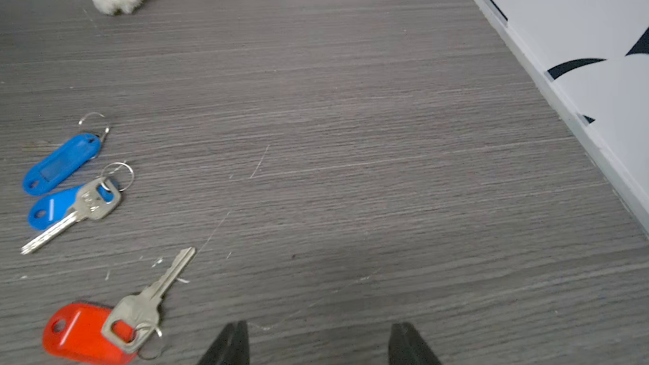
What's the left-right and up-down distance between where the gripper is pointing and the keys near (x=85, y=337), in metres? left: 0.118 m, then down: 0.055 m
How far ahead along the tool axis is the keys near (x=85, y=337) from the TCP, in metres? ~0.038 m
